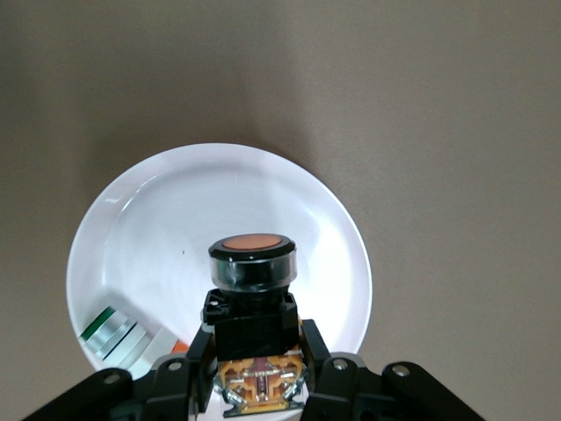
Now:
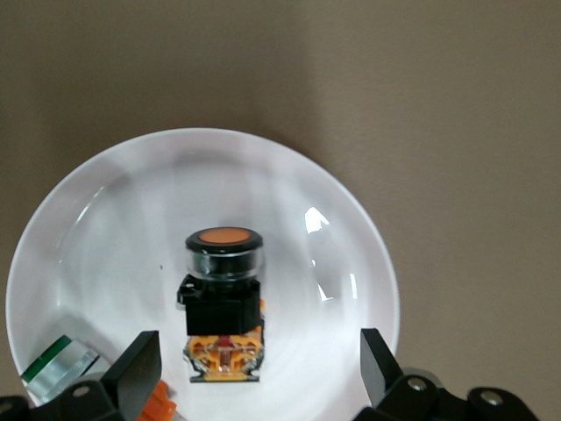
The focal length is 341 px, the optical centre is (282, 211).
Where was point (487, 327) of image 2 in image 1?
[450, 300]
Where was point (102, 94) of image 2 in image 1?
[135, 116]
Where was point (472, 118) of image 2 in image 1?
[433, 129]
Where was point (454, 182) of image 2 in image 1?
[419, 181]
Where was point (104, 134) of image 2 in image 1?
[137, 148]
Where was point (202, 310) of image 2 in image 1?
moved
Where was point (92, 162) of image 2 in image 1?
[130, 171]
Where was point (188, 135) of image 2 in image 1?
[204, 149]
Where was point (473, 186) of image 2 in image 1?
[435, 184]
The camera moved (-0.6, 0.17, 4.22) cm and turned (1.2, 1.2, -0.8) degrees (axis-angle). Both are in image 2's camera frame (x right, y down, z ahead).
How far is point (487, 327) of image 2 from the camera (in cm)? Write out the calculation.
In image 1: (450, 300)
Lens distortion: small
Corrected for the turn = (450, 300) rotated by (-1.2, -1.2, 0.8) degrees = (441, 309)
Parallax in x = 441 − 487 = -46 px
Pixels from centre = 441 − 282 = 159 px
Depth = (focal length × move right − pixels from centre × move ahead) / parallax = (341 × (-0.6) − 159 × 4.22) / (-46) = (-204.6 − 670.98) / (-46) = -875.58 / (-46) = 19.0 cm
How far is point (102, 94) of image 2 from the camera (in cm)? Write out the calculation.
In image 1: (135, 116)
Lens distortion: small
Corrected for the turn = (135, 116) rotated by (-1.2, -1.2, 0.8) degrees = (129, 121)
Parallax in x = 129 − 102 = 27 px
Pixels from centre = 129 − 282 = -153 px
Depth = (focal length × move right − pixels from centre × move ahead) / parallax = (341 × (-0.6) − (-153) × 4.22) / 27 = (-204.6 − (-645.66)) / 27 = 441.06 / 27 = 16.3 cm
